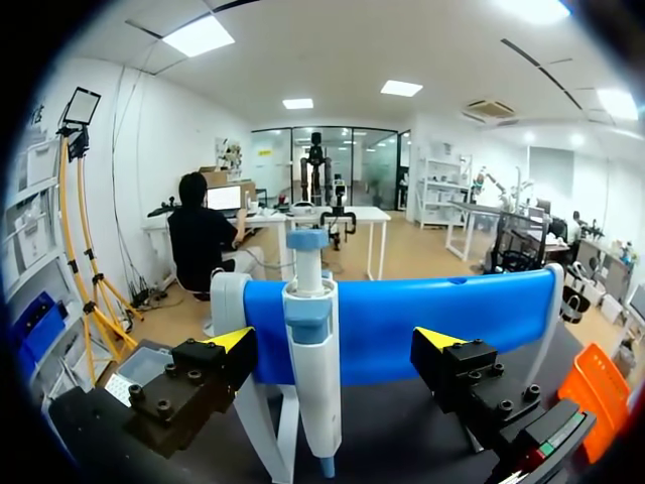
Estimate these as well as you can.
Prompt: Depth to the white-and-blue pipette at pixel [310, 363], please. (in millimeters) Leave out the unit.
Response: 83

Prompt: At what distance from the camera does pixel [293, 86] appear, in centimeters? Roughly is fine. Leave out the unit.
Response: 277

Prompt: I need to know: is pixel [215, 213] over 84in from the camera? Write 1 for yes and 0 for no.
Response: 0

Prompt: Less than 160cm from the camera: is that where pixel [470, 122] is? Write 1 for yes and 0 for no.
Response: 0

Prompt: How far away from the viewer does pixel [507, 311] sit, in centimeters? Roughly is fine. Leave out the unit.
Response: 12

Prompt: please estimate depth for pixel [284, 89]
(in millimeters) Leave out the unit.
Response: 2852

